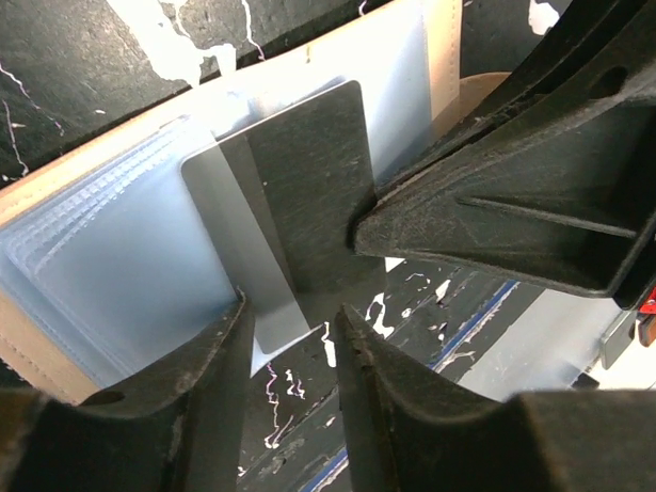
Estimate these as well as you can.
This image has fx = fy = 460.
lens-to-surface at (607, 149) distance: 13.5 cm
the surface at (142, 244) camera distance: 11.7 cm
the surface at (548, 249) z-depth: 15.6 cm
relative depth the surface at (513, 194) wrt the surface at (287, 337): -2.7 cm
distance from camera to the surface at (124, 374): 13.1 cm
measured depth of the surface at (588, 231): 15.1 cm
